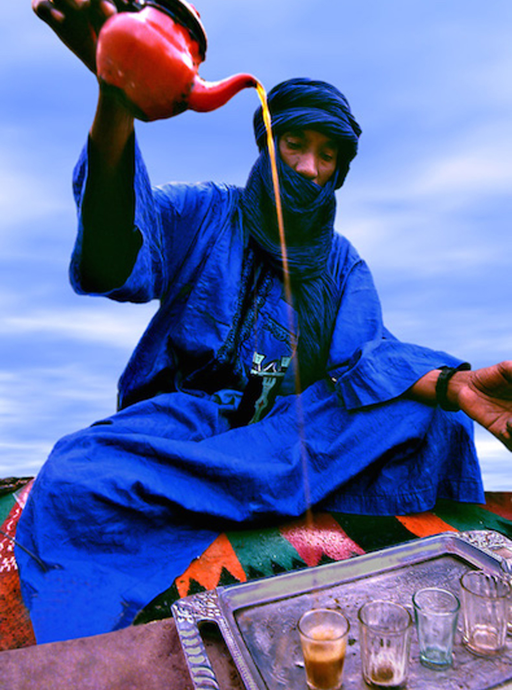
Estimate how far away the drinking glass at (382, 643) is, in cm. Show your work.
Edges: (384, 600), (384, 687)
True size ≈ 13.3 cm
Apparent size = 687 - 600 = 87 px
Focal length ≈ 480 px
Depth = focal length × true size / apparent size = 480 × 13.3 / 87 = 73.4 cm
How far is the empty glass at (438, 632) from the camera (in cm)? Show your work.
Edges: (433, 587), (443, 668)
True size ≈ 13.1 cm
Apparent size = √((443 - 433)² + (668 - 587)²) = 82 px
Depth = focal length × true size / apparent size = 480 × 13.1 / 82 = 76.7 cm
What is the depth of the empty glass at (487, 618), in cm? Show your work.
Edges: (484, 572), (484, 655)
True size ≈ 14.1 cm
Apparent size = 655 - 572 = 83 px
Depth = focal length × true size / apparent size = 480 × 14.1 / 83 = 81.5 cm
